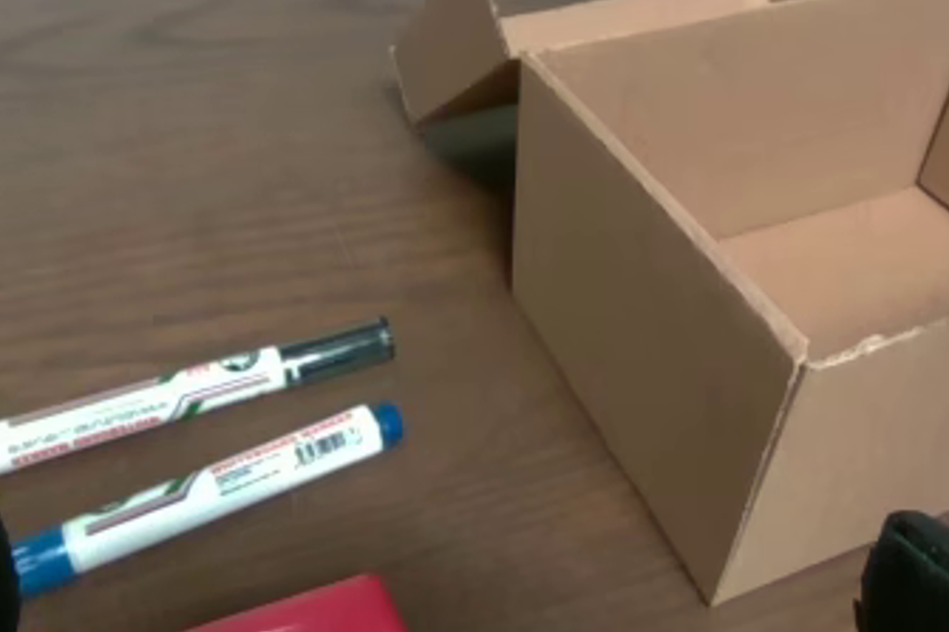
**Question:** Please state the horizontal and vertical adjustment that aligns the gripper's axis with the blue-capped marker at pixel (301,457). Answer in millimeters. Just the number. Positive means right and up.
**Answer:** -38, -107

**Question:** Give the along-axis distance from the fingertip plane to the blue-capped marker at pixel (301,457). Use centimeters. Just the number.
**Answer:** 14.6

